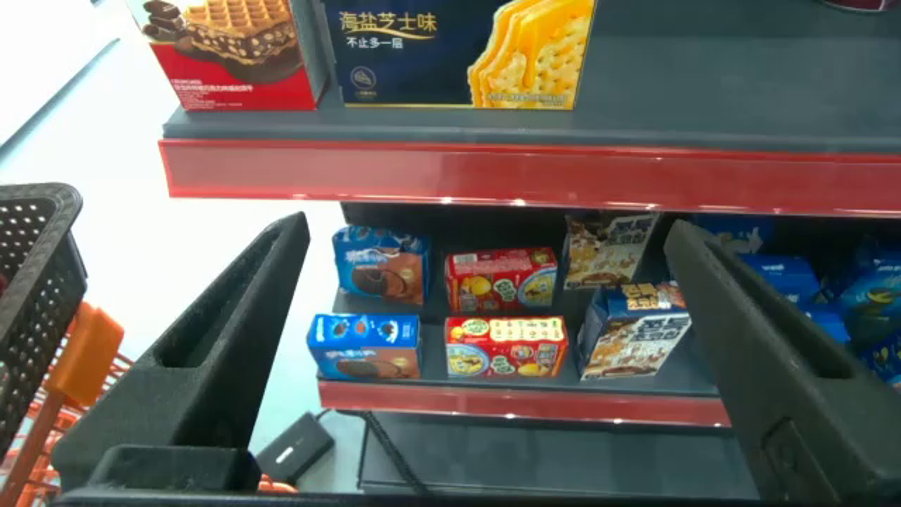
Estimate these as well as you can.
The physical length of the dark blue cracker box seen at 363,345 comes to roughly 5.1 inches.
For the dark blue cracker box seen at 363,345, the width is 3.2 inches.
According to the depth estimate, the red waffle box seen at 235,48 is 11.0 inches from the camera.
